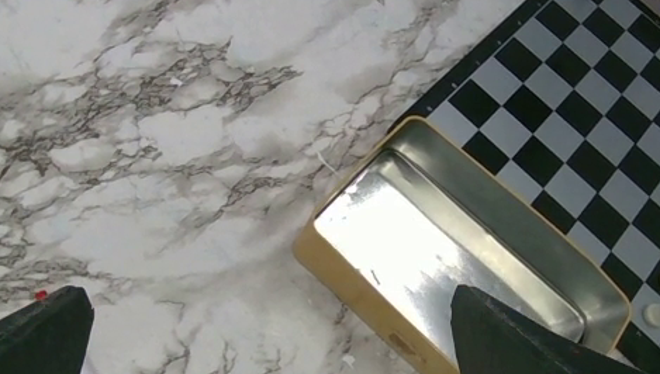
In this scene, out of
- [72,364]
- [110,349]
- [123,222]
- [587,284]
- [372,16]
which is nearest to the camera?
[72,364]

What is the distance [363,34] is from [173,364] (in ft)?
0.95

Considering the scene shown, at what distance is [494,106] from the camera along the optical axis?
47.0 cm

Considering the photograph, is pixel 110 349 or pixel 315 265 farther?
pixel 315 265

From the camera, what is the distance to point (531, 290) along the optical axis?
42.7 cm

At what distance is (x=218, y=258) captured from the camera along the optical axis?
38.2 centimetres

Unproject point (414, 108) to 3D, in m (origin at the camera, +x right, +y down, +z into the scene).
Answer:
(0.061, -0.056, 0.451)

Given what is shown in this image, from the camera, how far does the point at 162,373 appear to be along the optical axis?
345 mm

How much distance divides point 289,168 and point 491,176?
0.14 meters

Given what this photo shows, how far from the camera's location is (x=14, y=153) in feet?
1.23

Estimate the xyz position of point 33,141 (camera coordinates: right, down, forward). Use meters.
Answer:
(-0.191, -0.029, 0.382)

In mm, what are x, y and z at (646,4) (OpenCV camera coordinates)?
(281, -162, 565)

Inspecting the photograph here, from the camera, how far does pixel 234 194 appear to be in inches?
15.87

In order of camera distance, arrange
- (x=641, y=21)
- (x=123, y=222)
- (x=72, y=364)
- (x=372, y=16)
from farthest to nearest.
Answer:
1. (x=641, y=21)
2. (x=372, y=16)
3. (x=123, y=222)
4. (x=72, y=364)

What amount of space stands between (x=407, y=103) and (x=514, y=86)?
86mm

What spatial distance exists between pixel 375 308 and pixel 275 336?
0.06m

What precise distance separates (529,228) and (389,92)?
14.6 centimetres

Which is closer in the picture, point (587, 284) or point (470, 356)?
point (470, 356)

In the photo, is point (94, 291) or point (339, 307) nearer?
point (94, 291)

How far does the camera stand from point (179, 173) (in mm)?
399

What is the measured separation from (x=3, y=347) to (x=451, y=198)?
36.7 cm

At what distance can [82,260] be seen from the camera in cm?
36.0

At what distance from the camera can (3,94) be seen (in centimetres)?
39.0
